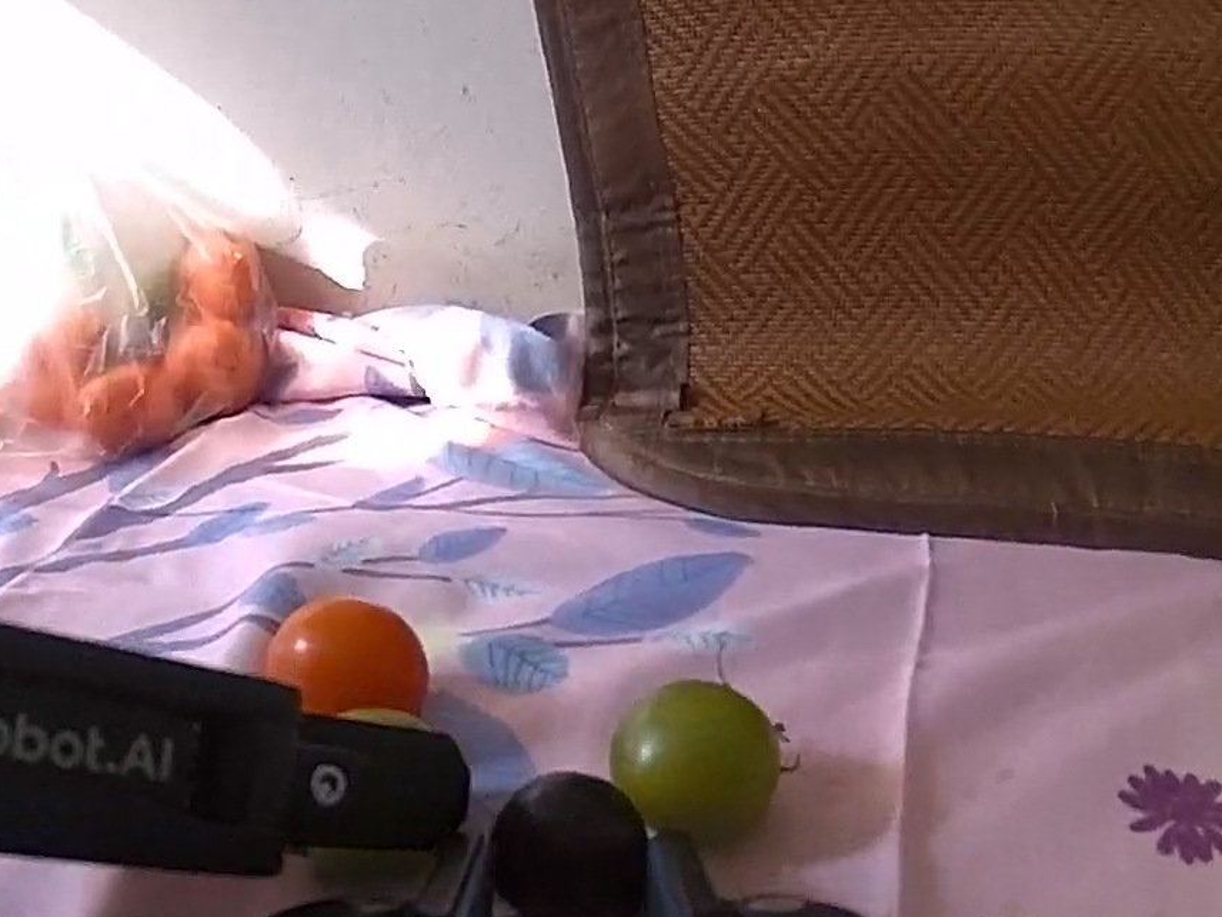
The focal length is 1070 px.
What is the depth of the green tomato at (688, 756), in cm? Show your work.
Real span ~ 2.9 cm
Edge pixels: (616, 730), (775, 789)
Span in pixels = sqrt((775 - 616)**2 + (789 - 730)**2) = 170 px
Distance = focal length * real span / span in pixels = 1070 * 2.9 / 170 = 18.3 cm
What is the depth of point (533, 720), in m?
0.213
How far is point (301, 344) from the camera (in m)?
0.397
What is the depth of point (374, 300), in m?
0.409
